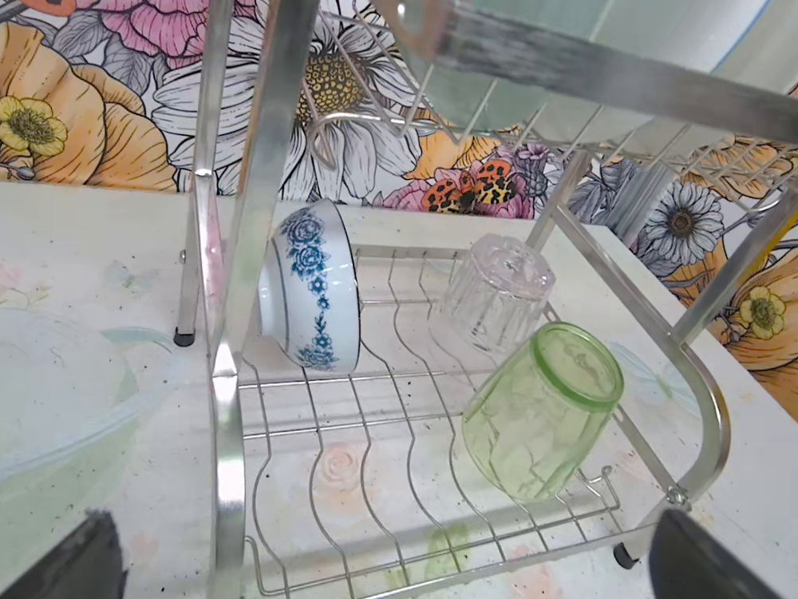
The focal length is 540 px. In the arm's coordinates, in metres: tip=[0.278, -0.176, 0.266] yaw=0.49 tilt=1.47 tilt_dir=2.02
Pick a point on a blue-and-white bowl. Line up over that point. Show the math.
Blue-and-white bowl: at (309, 295)
Where the gripper would land: below the picture
Error right in the picture ~ -0.007 m
Error up in the picture ~ 0.214 m
Picture right, in the arm's axes = (cos(yaw), sin(yaw)) = (cos(0.49), sin(0.49)) = (0.882, 0.471)
Picture up, in the arm's axes = (-sin(yaw), cos(yaw)) = (-0.471, 0.882)
Move = error right * picture right + error up * picture up = -0.007 * (0.882, 0.471) + 0.214 * (-0.471, 0.882) = (-0.107, 0.185) m
Goal = tip + move = (0.278, -0.176) + (-0.107, 0.185) = (0.171, 0.009) m
Length of the move = sqrt((-0.107)**2 + 0.185**2) = 0.214 m
Already lined up (within 0.02 m)? 0.214 >= 0.02, so no
